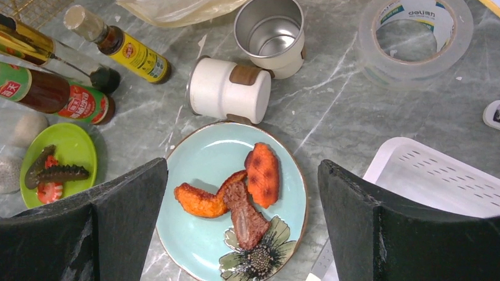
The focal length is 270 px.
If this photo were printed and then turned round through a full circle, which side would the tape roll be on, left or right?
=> Right
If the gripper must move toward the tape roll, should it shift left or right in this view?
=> Right
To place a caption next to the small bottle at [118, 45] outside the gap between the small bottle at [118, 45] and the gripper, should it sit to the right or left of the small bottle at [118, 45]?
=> Left
